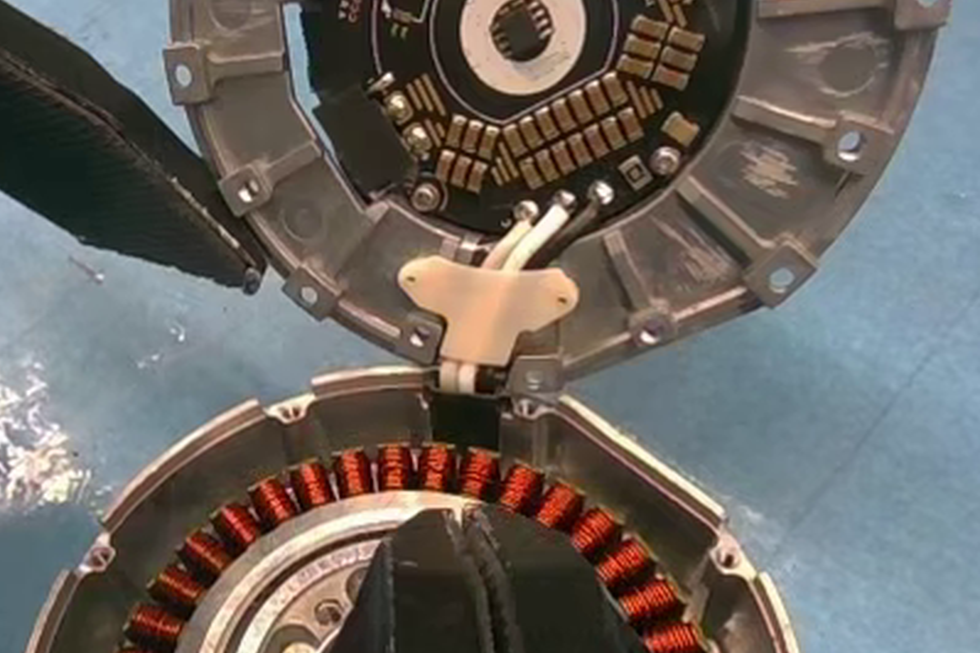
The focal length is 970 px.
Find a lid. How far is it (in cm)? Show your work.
Location: (617, 74)
Endpoints: (190, 117), (907, 117)
Size in the image = 907 - 190 = 717 px
Physical size ≈ 9.1 cm
Distance = focal length * physical size / size in the image = 970 * 9.1 / 717 = 12.3 cm
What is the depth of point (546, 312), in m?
0.13
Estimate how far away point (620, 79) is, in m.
0.12
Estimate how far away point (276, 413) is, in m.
0.13
